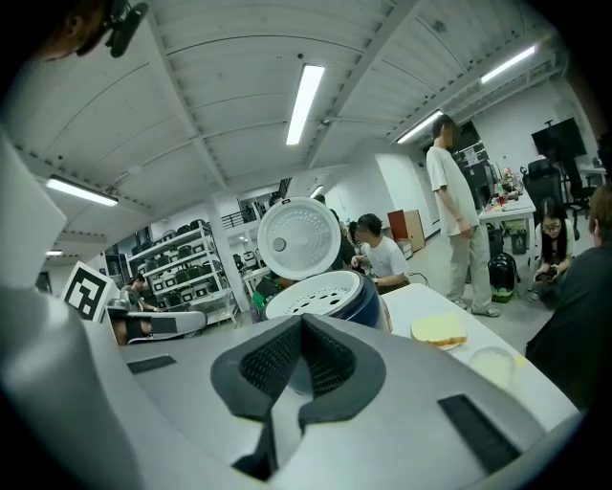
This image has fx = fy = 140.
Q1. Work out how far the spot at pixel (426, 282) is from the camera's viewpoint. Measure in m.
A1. The camera is 1.596 m from the spot at pixel (426, 282).

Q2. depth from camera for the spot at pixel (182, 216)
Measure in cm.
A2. The depth is 347.7 cm.

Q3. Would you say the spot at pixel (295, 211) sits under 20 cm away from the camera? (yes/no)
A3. No

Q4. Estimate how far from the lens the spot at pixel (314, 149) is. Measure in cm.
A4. Its depth is about 275.5 cm.

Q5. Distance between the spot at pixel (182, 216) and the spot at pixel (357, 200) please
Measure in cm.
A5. approx 508.1 cm

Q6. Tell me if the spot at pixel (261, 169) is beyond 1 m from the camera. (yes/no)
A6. Yes

